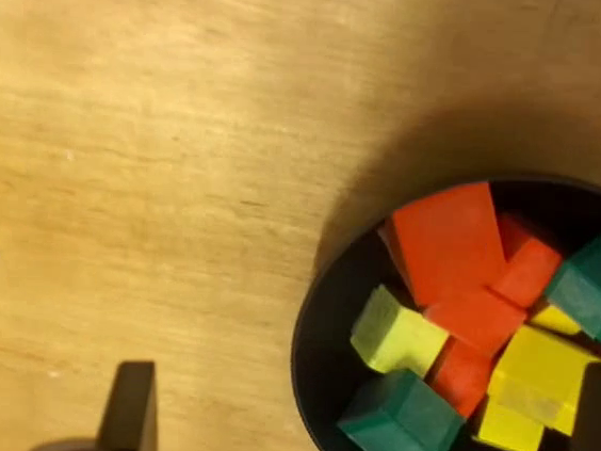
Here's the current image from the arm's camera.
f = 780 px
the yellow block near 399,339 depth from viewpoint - 35.9 centimeters
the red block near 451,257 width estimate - 4.1 centimeters
